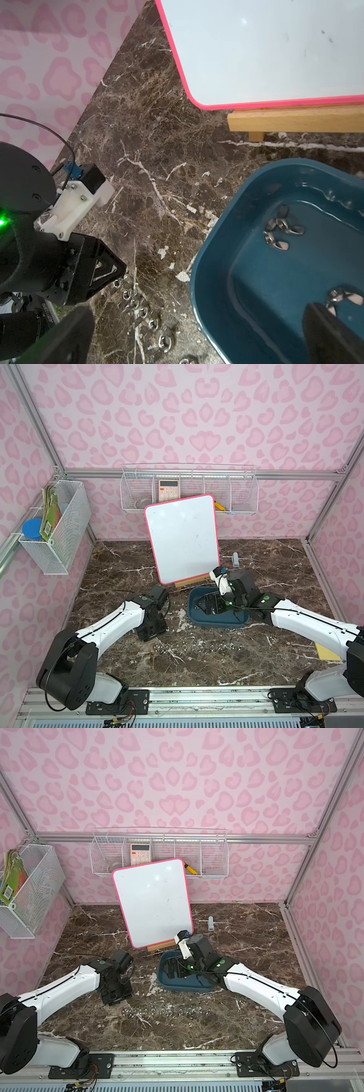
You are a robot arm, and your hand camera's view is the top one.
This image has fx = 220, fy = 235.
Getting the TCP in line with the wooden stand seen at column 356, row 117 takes thirteen centimetres to the right and six centimetres up.
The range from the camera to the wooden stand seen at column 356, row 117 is eighteen centimetres.
